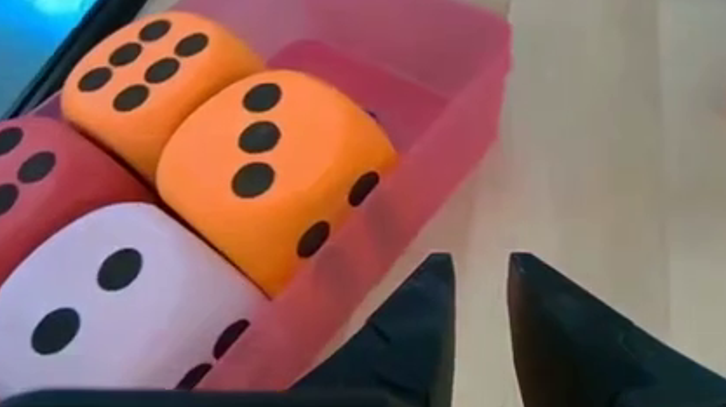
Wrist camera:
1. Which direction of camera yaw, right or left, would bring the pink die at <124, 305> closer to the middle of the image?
Left.
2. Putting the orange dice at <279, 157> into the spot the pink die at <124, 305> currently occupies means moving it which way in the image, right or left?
Left.
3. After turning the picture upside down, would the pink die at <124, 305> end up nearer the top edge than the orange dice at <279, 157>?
Yes.
